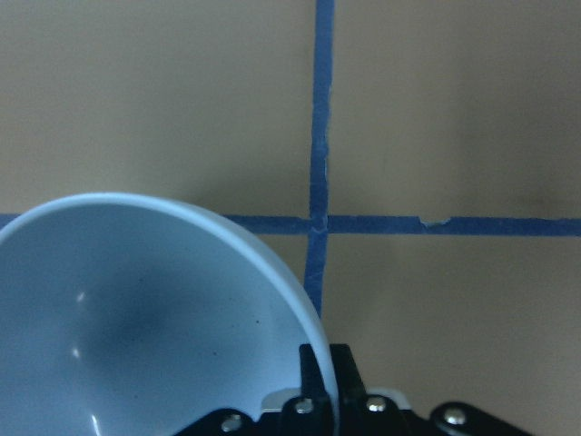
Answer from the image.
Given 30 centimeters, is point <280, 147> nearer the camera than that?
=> Yep.
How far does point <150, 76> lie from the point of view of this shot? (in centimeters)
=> The camera is 20.4 centimeters from point <150, 76>.
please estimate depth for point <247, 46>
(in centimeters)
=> It's about 20.3 centimeters away.
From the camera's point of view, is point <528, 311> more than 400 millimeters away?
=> Nope.
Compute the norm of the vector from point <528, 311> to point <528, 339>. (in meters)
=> Close to 0.015 meters.
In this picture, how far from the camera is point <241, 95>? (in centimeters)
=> Somewhere near 20.5 centimeters.
